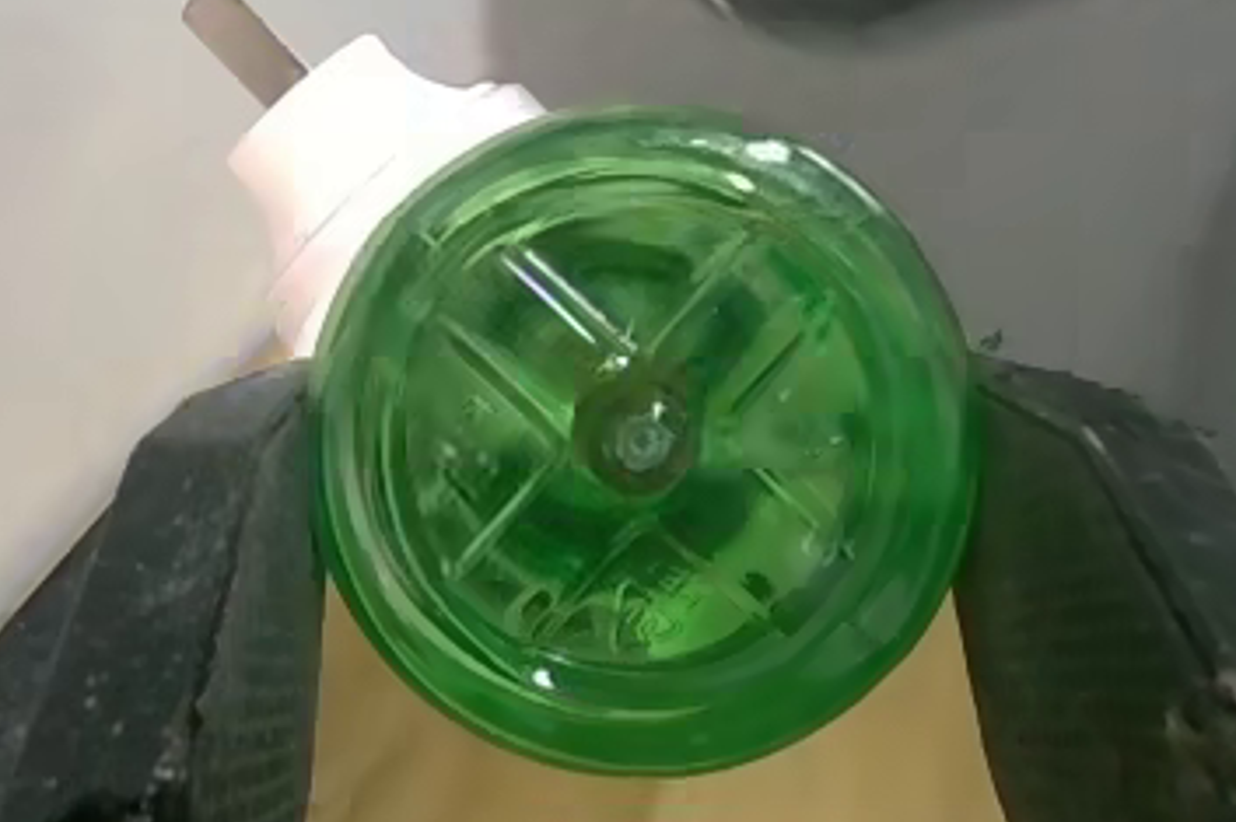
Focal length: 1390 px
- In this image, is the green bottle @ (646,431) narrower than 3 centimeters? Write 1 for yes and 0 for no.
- 0
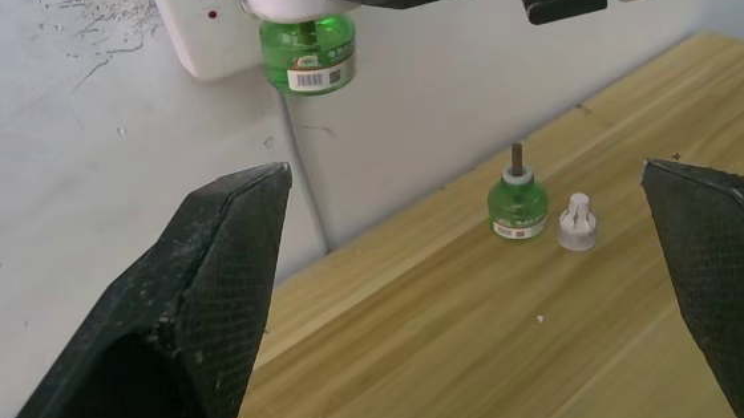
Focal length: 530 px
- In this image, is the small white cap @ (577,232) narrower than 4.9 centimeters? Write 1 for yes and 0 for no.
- 1
